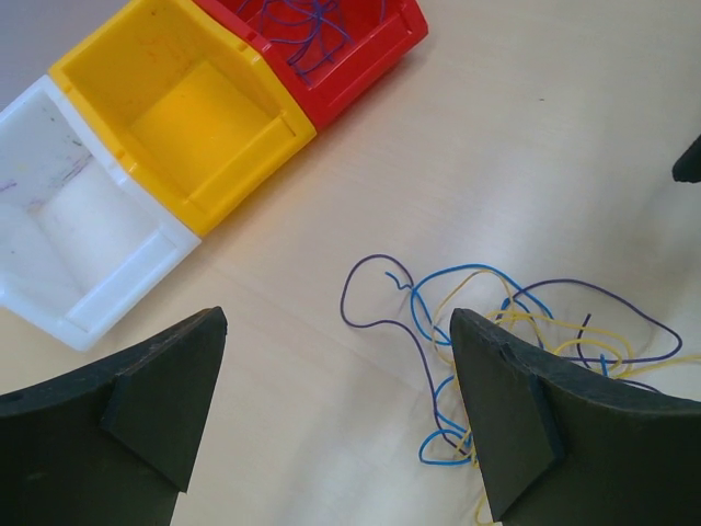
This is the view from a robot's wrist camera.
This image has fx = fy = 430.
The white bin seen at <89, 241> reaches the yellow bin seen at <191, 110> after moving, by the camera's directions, 8.2 cm to the right, 12.4 cm up and 2.1 cm forward.
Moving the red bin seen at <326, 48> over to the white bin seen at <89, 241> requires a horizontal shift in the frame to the left.
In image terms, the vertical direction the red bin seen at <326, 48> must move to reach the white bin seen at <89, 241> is down.
